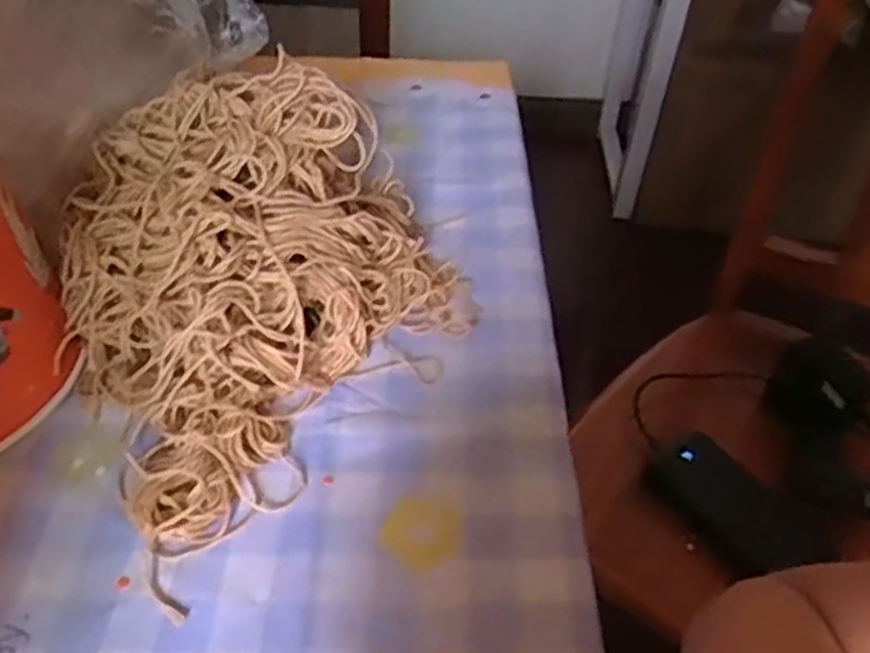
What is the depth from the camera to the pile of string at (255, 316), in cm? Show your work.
Opposite edges: (280, 51), (178, 616)
True size across the line of sight ≈ 28.3 cm
Apparent size = √((280 - 178)² + (616 - 51)²) = 574 px
Focal length ≈ 810 px
Distance = focal length × true size / apparent size = 810 × 28.3 / 574 = 39.9 cm
